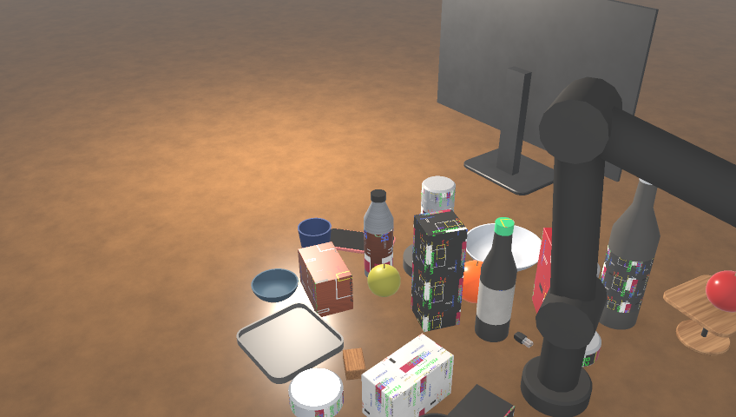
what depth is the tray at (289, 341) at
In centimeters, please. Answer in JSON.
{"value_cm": 108.0}

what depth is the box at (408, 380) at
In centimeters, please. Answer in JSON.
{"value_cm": 89.3}

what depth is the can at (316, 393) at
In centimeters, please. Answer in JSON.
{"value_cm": 93.6}

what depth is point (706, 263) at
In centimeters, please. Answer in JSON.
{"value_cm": 126.8}

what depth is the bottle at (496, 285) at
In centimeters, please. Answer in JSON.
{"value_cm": 101.3}

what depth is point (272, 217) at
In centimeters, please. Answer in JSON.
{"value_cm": 144.1}

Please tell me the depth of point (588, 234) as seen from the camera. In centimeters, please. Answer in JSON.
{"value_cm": 79.6}

